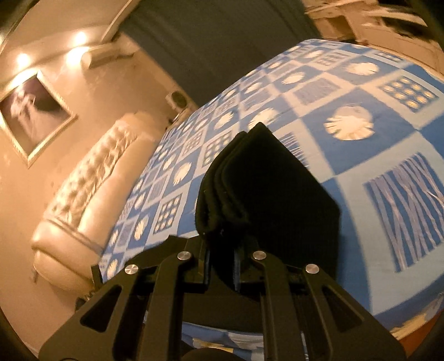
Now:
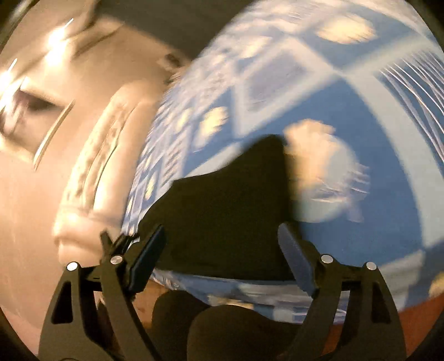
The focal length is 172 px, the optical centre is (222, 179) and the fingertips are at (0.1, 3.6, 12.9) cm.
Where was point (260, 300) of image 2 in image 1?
[242, 345]
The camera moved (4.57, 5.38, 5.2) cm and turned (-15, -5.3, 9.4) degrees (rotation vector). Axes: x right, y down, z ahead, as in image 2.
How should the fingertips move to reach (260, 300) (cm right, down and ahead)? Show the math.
Same point in image 1: (242, 345)
Lens distortion: too large to triangulate
Depth by eye ≈ 20.0 cm
Right of the camera ≈ 5.5 cm
Down from the camera ≈ 17.7 cm
Offset = (right, down, depth) - fingertips = (5.5, 17.7, 20.0) - (0.1, 3.6, 12.9) = (5.4, 14.1, 7.1) cm
Between the fingers? no
